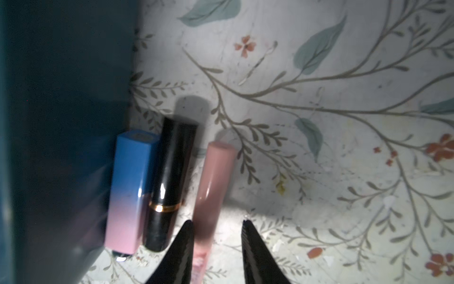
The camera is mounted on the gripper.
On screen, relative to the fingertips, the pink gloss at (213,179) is higher.
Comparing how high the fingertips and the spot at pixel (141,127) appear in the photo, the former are lower.
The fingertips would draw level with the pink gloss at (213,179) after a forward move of 0.9 centimeters.
